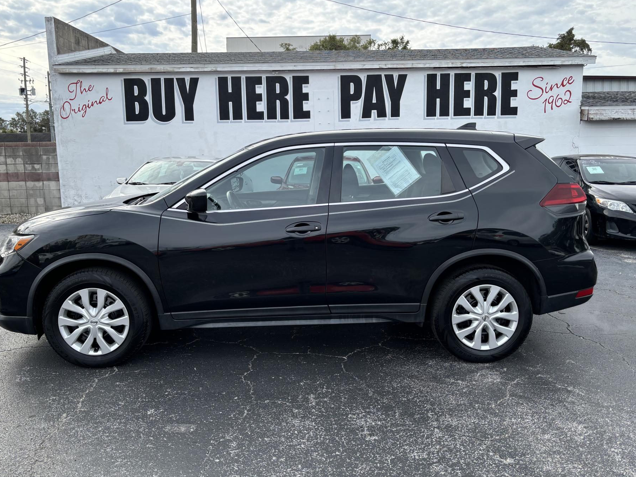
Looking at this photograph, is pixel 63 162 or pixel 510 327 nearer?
pixel 510 327

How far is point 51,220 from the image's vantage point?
13.0 feet

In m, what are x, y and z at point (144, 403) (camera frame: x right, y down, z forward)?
(-1.13, 1.07, 3.44)

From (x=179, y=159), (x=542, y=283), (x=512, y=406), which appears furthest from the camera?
(x=179, y=159)

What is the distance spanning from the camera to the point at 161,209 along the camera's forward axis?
154 inches

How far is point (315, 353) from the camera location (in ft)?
14.0

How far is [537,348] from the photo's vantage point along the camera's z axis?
4.35 meters

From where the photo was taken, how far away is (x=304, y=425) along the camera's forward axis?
3156 millimetres

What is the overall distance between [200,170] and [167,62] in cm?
1058

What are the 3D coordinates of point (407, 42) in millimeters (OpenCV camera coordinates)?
(6687, -14623, 39215)

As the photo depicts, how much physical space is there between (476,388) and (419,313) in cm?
67

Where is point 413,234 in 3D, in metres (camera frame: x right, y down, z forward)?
(0.70, -0.03, 3.86)

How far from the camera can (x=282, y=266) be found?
12.7ft

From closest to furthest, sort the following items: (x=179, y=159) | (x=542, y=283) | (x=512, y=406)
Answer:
1. (x=512, y=406)
2. (x=542, y=283)
3. (x=179, y=159)

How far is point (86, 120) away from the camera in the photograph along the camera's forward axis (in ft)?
42.9

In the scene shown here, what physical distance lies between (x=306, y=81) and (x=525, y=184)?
391 inches

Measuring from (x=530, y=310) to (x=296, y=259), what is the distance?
71.0 inches

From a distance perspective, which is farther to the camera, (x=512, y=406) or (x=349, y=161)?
(x=349, y=161)

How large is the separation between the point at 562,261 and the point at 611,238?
17.1ft

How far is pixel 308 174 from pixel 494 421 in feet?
6.94

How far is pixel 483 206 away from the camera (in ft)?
12.9

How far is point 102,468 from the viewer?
276 cm

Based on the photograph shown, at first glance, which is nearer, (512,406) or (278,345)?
(512,406)
